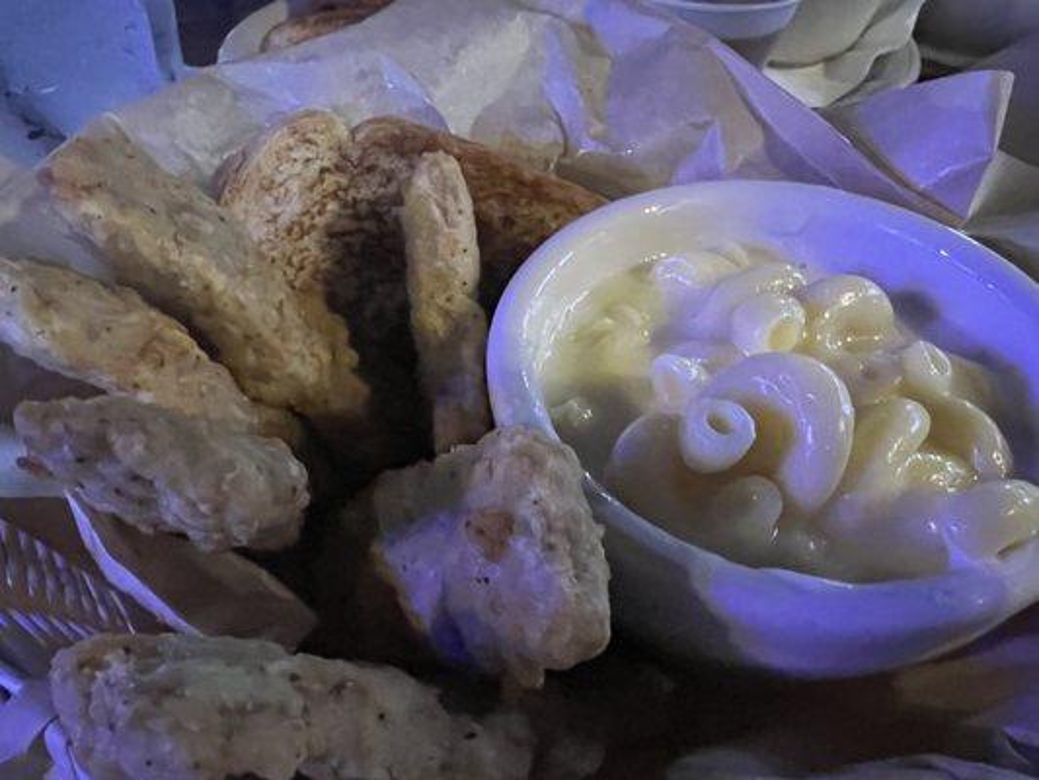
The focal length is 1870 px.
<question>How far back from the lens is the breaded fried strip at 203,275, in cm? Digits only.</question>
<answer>43.9</answer>
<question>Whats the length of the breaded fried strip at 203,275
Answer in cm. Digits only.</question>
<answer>9.5</answer>
